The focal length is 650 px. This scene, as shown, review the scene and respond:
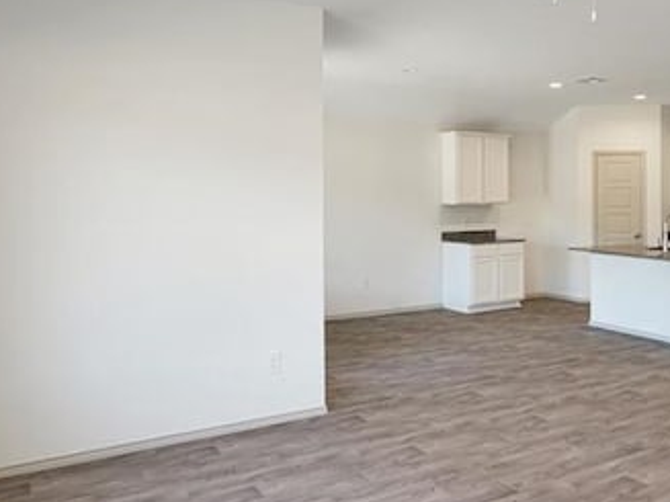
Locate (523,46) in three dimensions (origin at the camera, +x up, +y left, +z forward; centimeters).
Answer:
(167, -154, 509)

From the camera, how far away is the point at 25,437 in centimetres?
362

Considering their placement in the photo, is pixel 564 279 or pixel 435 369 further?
pixel 564 279

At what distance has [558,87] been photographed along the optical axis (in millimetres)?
6772

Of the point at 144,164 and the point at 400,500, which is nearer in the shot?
the point at 400,500

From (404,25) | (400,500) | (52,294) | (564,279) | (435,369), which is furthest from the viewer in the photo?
(564,279)

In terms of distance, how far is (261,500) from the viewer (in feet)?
10.4

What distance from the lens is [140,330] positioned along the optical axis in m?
3.84

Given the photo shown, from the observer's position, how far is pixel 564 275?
28.5 ft

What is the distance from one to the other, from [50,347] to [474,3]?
3192mm

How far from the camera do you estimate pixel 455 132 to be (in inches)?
315

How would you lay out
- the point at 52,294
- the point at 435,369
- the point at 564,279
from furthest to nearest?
the point at 564,279, the point at 435,369, the point at 52,294

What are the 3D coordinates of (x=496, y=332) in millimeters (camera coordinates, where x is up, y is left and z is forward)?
(-853, -1709, 6759)

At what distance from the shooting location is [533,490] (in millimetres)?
3113

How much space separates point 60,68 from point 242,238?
135cm

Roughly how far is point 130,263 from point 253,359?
3.09ft

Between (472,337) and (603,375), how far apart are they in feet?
5.77

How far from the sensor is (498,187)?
8387 mm

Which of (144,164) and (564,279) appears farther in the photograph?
(564,279)

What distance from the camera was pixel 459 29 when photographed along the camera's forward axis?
467cm

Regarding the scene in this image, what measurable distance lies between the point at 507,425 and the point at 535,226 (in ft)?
17.7

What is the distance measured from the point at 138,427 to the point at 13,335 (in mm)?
832

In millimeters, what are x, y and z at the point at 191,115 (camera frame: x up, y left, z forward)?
(796, 824, 3882)
